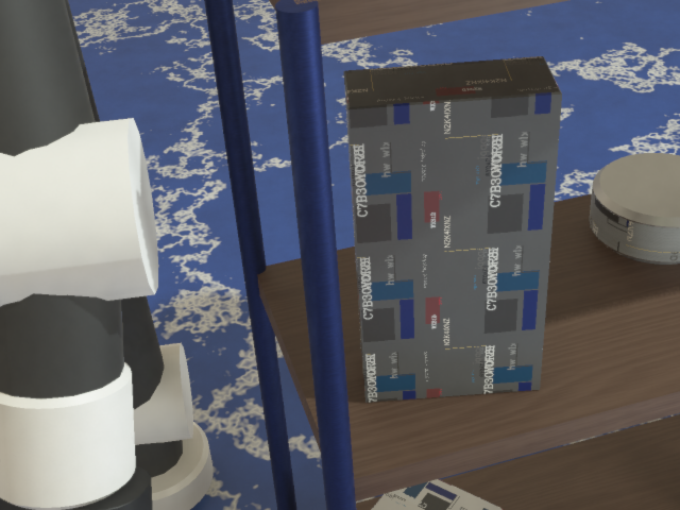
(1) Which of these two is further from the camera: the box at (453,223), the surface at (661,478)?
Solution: surface at (661,478)
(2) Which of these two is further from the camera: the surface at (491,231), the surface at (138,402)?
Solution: surface at (138,402)
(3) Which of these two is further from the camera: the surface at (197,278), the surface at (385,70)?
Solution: surface at (197,278)
